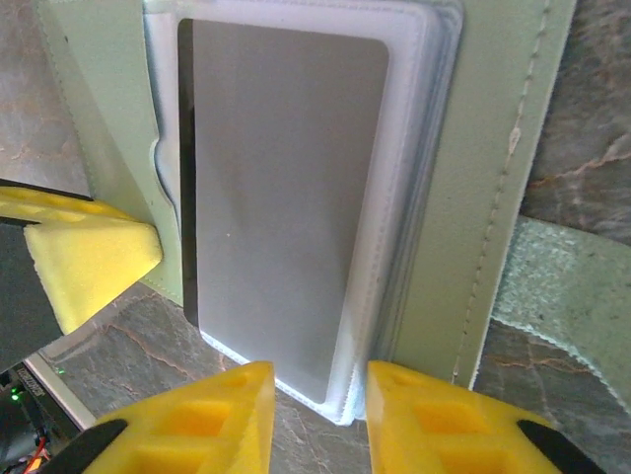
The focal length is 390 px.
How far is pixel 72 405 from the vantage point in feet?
0.998

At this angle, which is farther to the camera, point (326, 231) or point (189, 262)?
point (189, 262)

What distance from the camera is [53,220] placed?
4.72 inches

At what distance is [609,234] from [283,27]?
68 mm

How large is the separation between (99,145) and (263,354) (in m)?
0.101

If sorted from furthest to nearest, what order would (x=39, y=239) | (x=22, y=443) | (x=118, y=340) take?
(x=22, y=443), (x=118, y=340), (x=39, y=239)

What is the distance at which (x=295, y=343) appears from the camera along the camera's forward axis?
0.099 metres

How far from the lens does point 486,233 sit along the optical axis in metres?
0.074

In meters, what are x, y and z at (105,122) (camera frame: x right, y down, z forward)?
(-0.075, -0.039, 0.134)

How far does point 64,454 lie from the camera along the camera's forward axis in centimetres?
5.5

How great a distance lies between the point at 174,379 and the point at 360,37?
6.60 inches

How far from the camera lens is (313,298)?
0.091 m

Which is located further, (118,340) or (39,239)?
(118,340)

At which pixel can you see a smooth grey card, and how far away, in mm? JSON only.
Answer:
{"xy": [280, 197], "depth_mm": 86}

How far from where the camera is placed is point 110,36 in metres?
0.115

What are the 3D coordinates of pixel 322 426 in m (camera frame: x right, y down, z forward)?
(0.001, 0.061, 0.121)

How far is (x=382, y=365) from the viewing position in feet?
0.280

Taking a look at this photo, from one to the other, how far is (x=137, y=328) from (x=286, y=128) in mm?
149
